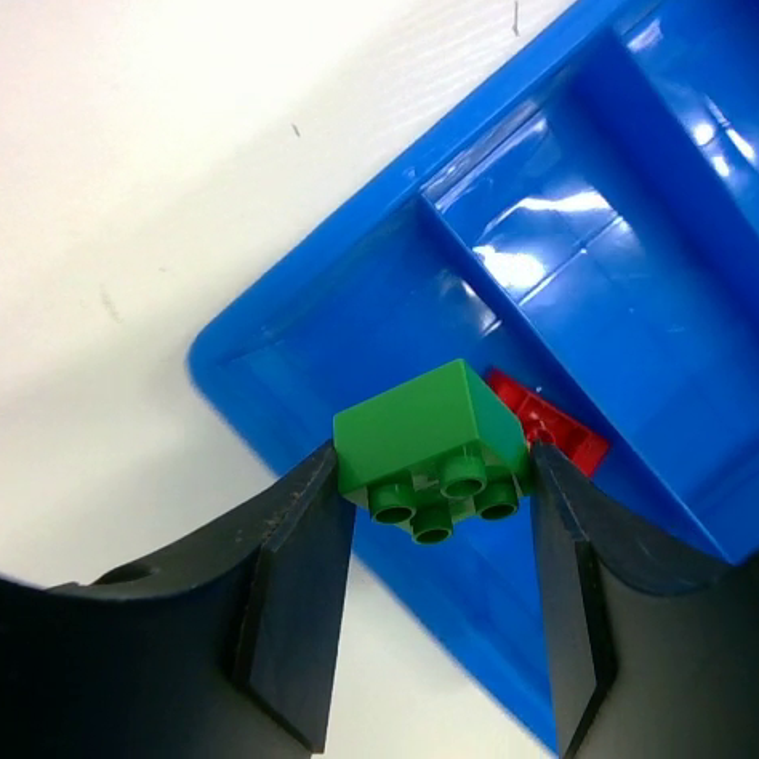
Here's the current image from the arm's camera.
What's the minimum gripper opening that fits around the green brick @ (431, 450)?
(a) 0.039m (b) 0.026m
(a)
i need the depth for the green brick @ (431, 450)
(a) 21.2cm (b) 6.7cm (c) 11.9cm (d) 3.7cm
(c)
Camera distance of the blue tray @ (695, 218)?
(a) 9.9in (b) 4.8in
(a)
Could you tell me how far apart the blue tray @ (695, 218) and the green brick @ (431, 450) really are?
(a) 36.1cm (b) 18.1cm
(b)
